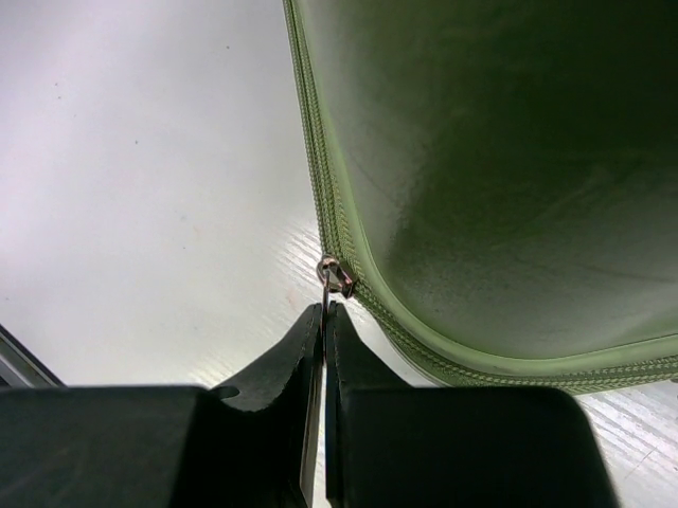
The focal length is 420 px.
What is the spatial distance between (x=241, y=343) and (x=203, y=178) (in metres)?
0.122

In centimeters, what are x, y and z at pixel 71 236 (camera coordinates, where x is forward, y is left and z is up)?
(30.6, 19.2, 1.8)

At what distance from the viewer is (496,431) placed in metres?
0.032

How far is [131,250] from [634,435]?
0.310 m

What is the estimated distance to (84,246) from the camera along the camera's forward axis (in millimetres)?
301

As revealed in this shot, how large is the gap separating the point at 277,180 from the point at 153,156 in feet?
0.340

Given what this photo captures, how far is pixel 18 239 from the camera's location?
31.6 cm

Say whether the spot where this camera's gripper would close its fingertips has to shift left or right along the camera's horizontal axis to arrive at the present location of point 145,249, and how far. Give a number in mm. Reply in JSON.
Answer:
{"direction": "left", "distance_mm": 125}

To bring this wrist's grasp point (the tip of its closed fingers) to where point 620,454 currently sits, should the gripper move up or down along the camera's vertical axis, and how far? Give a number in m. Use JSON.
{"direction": "down", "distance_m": 0.070}

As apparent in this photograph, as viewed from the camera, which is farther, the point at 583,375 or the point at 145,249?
the point at 145,249

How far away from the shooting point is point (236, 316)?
25.8cm

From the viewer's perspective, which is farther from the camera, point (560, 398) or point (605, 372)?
point (605, 372)

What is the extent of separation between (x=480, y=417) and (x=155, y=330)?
0.268m

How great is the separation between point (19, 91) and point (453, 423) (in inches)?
18.32

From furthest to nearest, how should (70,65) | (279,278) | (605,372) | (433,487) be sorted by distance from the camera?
(70,65) → (279,278) → (605,372) → (433,487)

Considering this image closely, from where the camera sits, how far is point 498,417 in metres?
0.032

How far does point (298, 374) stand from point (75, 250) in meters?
0.282

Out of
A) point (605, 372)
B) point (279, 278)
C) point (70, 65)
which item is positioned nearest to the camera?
point (605, 372)

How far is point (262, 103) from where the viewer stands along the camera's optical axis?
305 mm

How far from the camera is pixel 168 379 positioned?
0.837 feet

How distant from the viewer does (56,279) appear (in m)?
0.297

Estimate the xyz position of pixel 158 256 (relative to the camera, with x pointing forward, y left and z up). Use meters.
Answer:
(0.284, 0.119, 0.003)

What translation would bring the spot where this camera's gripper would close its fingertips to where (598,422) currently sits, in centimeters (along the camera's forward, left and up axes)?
(5.0, -13.1, -5.8)

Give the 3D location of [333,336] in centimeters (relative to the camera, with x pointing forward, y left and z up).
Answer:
(11.0, 0.1, -1.9)

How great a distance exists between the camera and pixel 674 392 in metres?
0.196

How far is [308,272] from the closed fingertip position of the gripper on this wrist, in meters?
0.109
